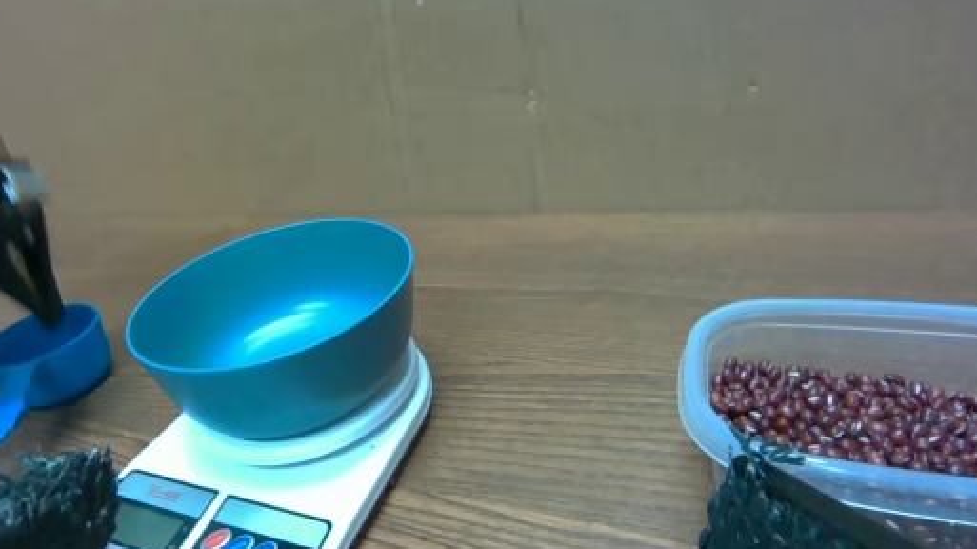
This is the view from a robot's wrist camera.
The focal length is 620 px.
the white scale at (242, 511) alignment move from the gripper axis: left 4 inches and down 7 inches
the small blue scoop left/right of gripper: left
